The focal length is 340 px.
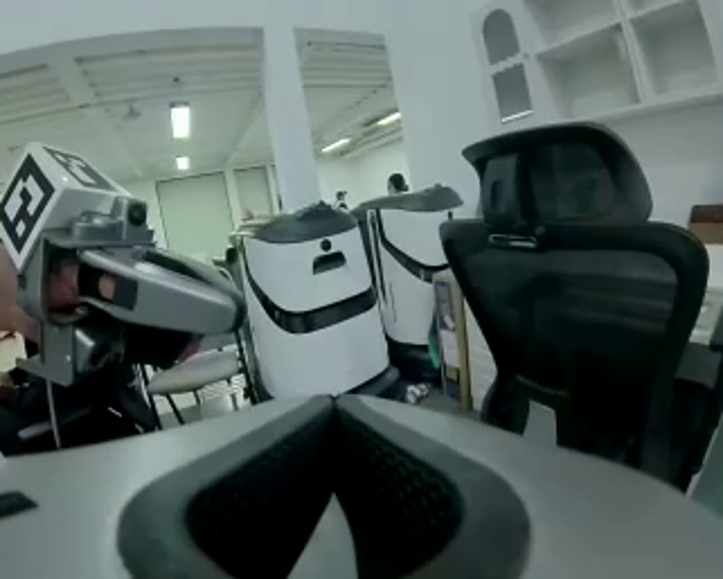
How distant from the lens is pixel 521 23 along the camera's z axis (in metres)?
1.134

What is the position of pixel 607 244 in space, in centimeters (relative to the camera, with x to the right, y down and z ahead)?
(34.4, -5.2, 42.0)

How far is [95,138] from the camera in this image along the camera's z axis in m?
3.193

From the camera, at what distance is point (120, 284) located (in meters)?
0.170

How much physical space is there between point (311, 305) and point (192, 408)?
1.228 meters

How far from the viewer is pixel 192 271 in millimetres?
225

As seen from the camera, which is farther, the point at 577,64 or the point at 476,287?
the point at 577,64

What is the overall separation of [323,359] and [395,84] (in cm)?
202.9

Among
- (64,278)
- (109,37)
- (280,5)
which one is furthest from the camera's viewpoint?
(280,5)

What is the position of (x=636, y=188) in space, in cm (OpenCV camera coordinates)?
(39.8, -12.9, 40.3)

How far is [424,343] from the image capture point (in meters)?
1.865

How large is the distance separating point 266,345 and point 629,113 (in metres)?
1.765

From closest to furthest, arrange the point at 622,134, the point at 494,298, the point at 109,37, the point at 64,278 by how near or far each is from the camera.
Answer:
the point at 64,278 → the point at 494,298 → the point at 622,134 → the point at 109,37

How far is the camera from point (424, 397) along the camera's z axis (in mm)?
1828

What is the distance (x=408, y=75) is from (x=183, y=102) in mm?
2215

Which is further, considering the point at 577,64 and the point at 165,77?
the point at 165,77

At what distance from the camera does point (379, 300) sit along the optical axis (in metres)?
2.010

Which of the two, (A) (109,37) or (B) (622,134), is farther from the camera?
(A) (109,37)

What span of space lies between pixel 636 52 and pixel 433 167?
4.575ft

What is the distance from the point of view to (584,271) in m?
0.471

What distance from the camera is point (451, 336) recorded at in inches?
65.45

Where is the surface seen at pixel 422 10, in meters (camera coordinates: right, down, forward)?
(0.431, -1.795, 1.749)

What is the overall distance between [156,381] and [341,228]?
1097 millimetres
